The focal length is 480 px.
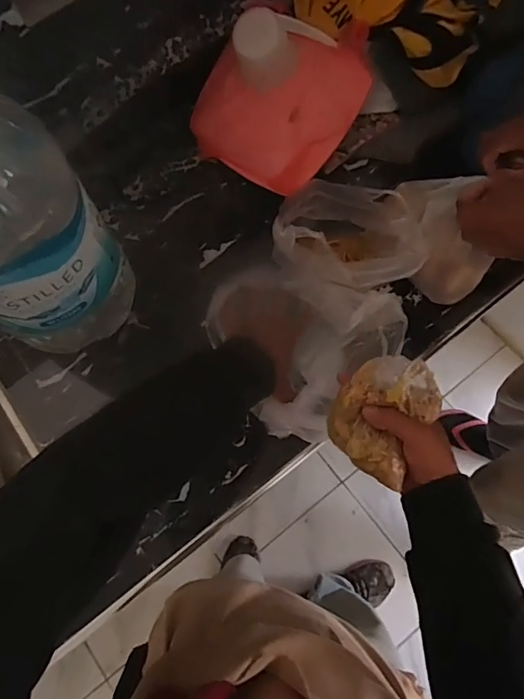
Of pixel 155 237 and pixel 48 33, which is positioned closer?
pixel 48 33

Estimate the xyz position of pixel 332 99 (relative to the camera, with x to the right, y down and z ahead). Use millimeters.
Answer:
(111, -392, 759)

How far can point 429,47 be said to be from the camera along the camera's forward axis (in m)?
0.746

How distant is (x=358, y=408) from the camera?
0.486 meters

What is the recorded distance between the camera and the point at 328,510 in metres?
1.378

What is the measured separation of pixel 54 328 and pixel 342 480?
99.2cm

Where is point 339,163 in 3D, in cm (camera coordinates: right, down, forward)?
(12.8, -30.9, 80.2)

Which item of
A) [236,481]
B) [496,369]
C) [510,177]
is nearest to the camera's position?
[510,177]

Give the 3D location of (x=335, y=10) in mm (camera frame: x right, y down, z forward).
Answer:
(114, -526, 750)

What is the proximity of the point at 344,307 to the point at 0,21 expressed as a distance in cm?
53.5

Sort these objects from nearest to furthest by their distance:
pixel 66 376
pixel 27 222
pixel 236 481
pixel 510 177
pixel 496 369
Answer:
1. pixel 27 222
2. pixel 510 177
3. pixel 236 481
4. pixel 66 376
5. pixel 496 369

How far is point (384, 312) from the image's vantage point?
625 millimetres

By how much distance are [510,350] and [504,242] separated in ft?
3.294

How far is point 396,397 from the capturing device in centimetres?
47.0

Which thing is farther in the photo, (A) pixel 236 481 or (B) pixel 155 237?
(B) pixel 155 237

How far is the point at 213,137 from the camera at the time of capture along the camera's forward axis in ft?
2.665

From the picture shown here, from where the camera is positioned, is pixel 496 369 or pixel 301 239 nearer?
pixel 301 239

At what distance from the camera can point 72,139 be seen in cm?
74.9

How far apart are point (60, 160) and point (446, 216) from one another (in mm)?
470

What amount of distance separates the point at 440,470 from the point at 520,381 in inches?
23.28

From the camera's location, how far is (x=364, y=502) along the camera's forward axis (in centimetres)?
136.3

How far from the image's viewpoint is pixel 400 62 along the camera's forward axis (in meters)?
0.762

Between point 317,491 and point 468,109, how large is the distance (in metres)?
1.006
